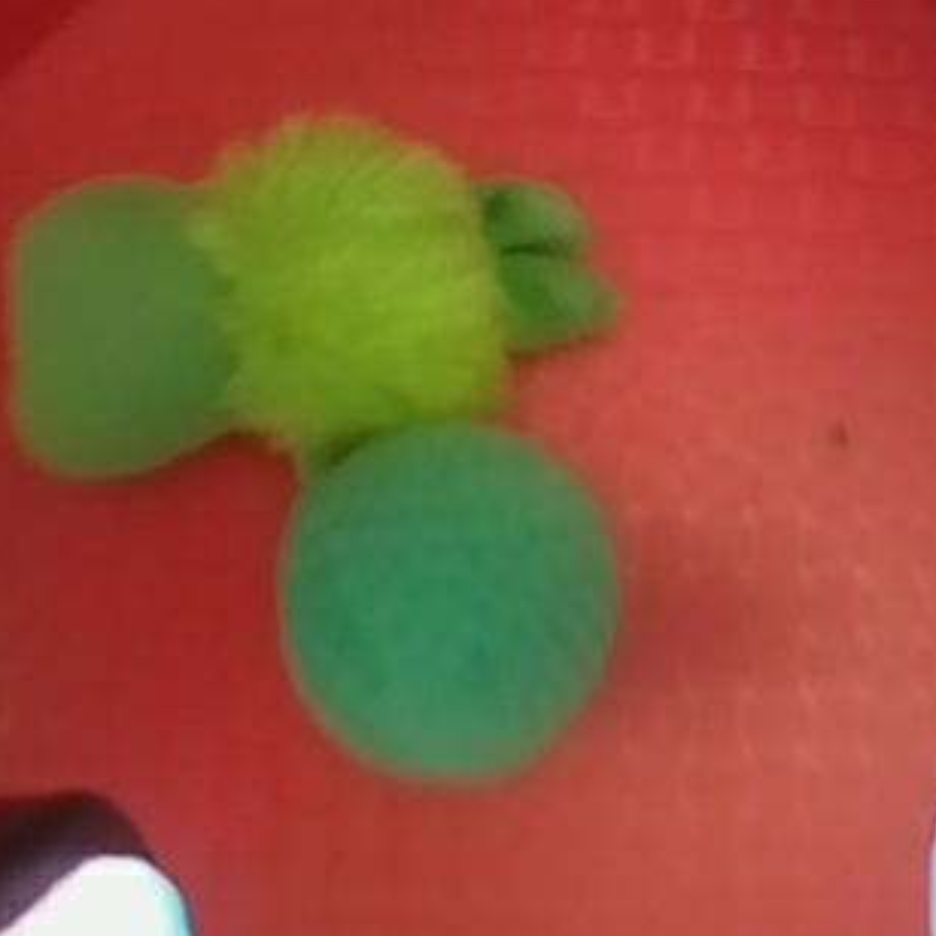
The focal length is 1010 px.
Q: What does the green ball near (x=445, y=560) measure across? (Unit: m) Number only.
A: 0.04
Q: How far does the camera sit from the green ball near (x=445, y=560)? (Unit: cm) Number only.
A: 11
